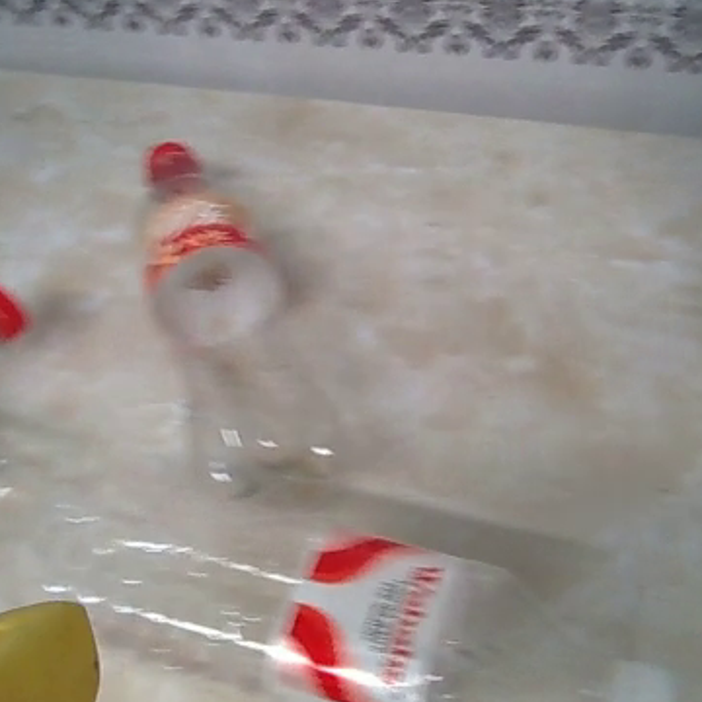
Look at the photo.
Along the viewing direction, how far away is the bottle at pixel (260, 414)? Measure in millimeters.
367

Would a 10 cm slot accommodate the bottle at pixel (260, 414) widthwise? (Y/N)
Y.

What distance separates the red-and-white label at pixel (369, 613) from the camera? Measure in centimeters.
23.6

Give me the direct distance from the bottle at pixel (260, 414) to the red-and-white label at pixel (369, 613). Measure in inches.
6.0

